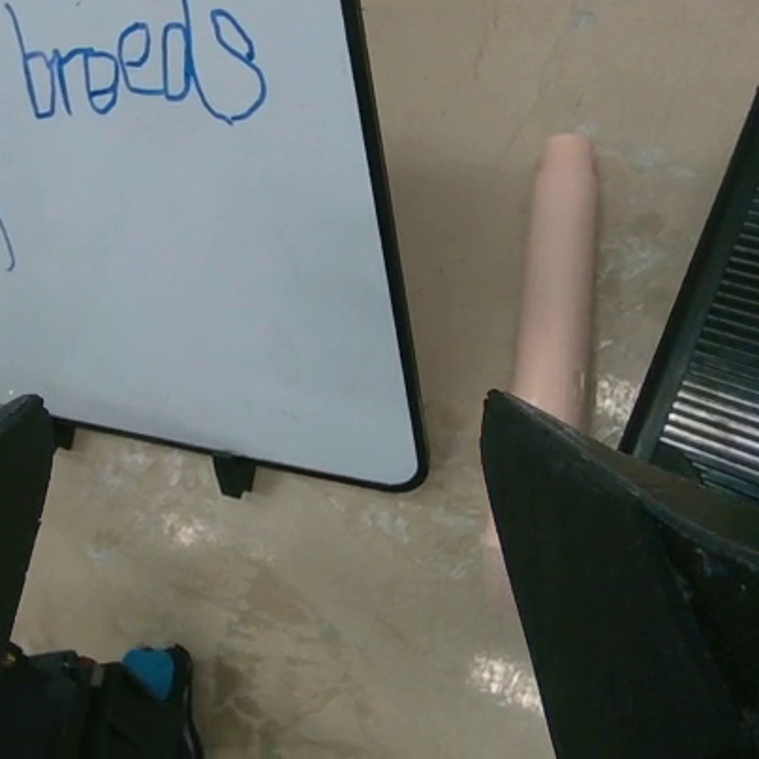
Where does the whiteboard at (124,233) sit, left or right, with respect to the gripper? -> Left.
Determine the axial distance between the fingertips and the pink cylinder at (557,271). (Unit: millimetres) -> 162 millimetres.
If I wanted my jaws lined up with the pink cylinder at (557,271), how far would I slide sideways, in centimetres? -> 13.8 centimetres right.
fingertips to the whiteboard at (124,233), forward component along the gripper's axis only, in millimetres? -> 180 millimetres.
